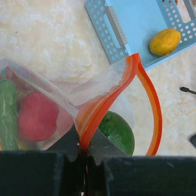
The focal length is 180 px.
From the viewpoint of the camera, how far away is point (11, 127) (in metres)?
0.24

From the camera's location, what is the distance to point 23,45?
327 millimetres

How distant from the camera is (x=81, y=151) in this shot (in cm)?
8.6

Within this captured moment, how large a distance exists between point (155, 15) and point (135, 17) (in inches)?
3.30

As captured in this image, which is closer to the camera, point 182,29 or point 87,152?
point 87,152

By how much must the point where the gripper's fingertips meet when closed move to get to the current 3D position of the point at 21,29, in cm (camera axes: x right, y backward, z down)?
(-13.8, -18.1, -15.2)

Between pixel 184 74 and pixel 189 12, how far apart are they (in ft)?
0.60

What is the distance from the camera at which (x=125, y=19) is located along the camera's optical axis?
475 mm

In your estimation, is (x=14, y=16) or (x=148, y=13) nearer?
(x=14, y=16)

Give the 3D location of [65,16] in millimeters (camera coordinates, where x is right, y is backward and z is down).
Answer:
(-72, -385, -181)

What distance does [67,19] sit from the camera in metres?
0.39

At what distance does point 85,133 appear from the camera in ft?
0.31

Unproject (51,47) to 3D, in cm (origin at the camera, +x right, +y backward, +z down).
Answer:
(-9.7, -35.7, -10.4)

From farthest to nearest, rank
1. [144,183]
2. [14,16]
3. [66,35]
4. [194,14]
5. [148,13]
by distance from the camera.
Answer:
[148,13] > [194,14] > [66,35] > [14,16] > [144,183]

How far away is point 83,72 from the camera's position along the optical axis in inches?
15.31

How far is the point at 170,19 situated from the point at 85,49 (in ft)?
1.03

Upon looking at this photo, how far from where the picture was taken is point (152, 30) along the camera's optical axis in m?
0.53

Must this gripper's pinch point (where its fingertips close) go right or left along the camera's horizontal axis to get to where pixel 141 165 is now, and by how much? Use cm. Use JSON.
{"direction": "right", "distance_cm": 1.9}

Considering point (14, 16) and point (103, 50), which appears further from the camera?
point (103, 50)

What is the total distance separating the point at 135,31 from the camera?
1.603 feet

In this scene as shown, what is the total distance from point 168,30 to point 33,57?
0.35m

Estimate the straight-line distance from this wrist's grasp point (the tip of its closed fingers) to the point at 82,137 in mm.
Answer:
54

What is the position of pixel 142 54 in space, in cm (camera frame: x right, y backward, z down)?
(12.0, -48.9, -11.7)

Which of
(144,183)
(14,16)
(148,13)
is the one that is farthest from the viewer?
(148,13)

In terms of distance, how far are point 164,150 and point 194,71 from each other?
11.78 inches

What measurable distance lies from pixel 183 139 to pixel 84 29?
16.37 inches

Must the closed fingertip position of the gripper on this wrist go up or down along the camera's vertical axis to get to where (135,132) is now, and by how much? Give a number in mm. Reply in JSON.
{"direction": "down", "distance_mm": 65}
